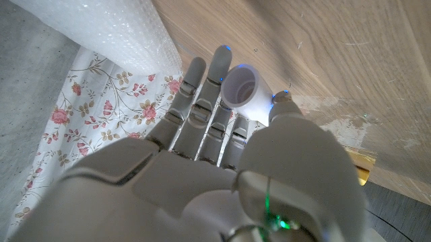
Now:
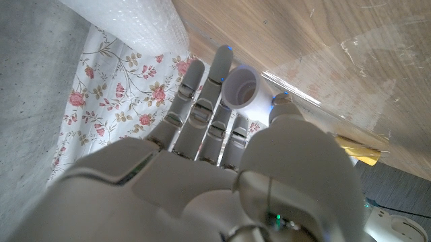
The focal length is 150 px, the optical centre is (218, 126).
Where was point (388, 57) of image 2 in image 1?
[372, 88]
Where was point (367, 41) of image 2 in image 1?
[352, 73]
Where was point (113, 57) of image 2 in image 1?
[103, 75]
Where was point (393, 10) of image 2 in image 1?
[375, 48]
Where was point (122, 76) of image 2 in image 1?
[112, 93]
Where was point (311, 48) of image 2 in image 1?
[300, 76]
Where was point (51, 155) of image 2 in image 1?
[24, 177]
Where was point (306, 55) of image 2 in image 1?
[295, 82]
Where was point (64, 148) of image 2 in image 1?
[40, 170]
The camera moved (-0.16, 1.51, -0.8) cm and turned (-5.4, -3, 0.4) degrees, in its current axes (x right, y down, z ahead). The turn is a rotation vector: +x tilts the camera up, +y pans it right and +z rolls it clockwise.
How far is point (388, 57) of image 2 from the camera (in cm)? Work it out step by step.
In image 1: (372, 88)
Lens distortion: small, but non-square pixels can throw off triangulation
Depth by eye ≈ 19.3 cm
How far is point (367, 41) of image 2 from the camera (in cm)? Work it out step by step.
In image 1: (352, 73)
Lens distortion: small, but non-square pixels can throw off triangulation
Depth by eye ≈ 18.7 cm
